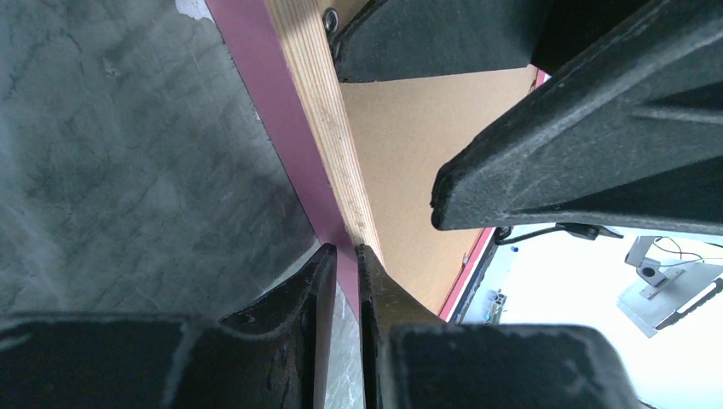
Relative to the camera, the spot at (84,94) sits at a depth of 0.069 metres.
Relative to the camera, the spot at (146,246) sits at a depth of 0.090 metres.
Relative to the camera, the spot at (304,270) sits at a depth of 0.110 metres.
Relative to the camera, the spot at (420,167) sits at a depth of 0.203 metres.
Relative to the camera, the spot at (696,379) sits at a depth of 1.187 metres.
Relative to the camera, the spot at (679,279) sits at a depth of 0.813 metres.
